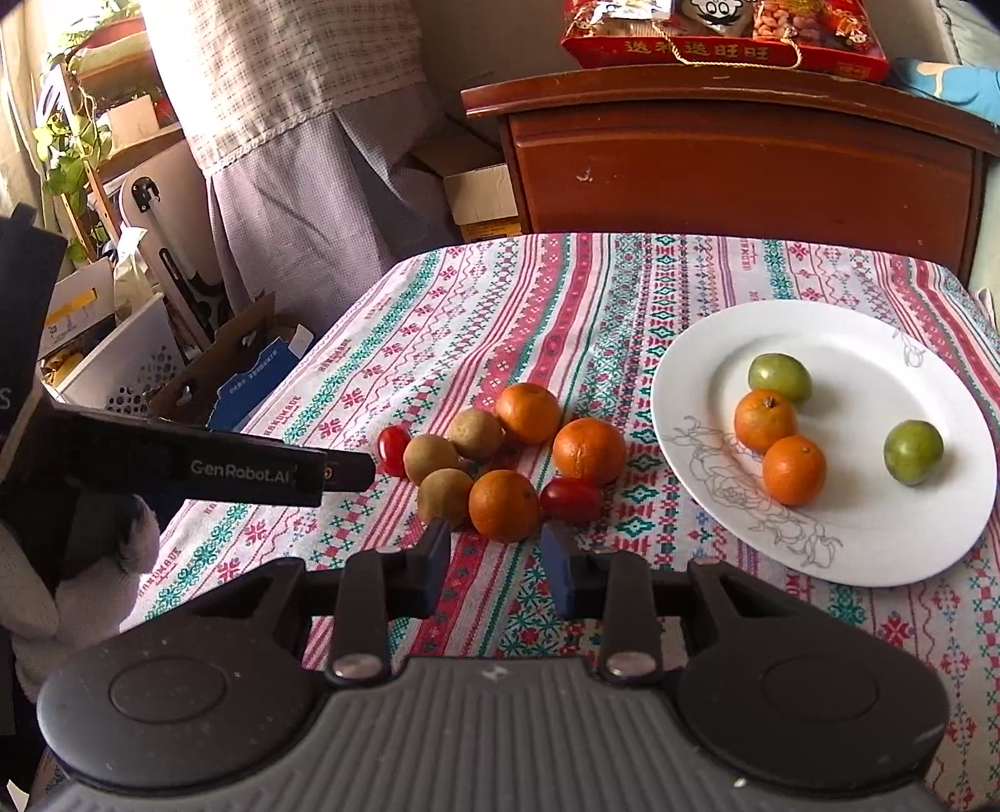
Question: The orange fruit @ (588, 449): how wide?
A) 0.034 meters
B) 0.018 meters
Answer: A

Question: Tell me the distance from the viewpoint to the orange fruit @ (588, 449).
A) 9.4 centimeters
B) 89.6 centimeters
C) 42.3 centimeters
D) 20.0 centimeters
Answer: D

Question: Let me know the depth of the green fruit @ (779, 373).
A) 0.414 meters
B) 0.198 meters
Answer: B

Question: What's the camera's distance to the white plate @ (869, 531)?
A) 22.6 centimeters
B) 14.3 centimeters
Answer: B

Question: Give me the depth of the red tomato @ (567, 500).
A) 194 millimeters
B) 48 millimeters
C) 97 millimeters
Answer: A

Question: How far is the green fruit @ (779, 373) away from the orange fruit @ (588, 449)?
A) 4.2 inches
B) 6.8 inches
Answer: A

